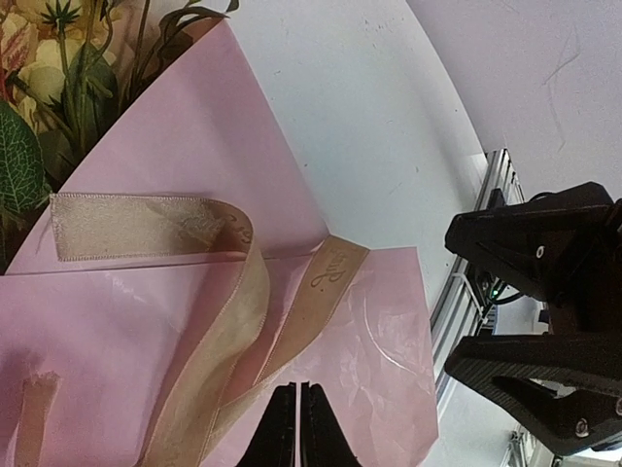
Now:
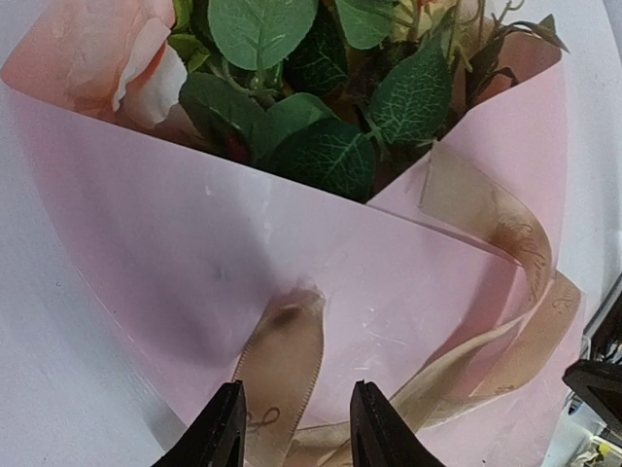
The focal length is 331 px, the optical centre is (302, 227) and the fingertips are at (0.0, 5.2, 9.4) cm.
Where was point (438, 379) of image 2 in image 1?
[198, 400]
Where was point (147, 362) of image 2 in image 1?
out of view
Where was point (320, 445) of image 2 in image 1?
out of view
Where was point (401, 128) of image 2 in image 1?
[18, 197]
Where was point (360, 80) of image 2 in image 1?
out of view
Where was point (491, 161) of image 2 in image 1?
[153, 174]
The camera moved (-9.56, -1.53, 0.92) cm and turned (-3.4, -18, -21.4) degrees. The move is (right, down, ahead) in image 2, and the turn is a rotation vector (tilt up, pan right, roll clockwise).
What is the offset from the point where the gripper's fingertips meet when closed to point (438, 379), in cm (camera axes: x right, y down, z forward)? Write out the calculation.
In image 1: (198, 400)
Lens distortion: too large to triangulate
Estimated depth ≈ 14.9 cm
Right of the camera ≈ 7.0 cm
Down from the camera ≈ 7.9 cm
Offset = (right, down, depth) - fingertips = (7.0, 7.9, 14.9) - (0.0, 5.2, 9.4) = (7.0, 2.7, 5.5) cm
Between the fingers? no
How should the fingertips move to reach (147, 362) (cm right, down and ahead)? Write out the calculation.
In image 1: out of view, so can't triangulate
Estimated depth ≈ 10.3 cm
Right of the camera ≈ -5.6 cm
Down from the camera ≈ 4.8 cm
Offset = (right, down, depth) - fingertips = (-5.6, 4.8, 10.3) - (0.0, 5.2, 9.4) = (-5.6, -0.4, 0.9) cm
Between the fingers? no
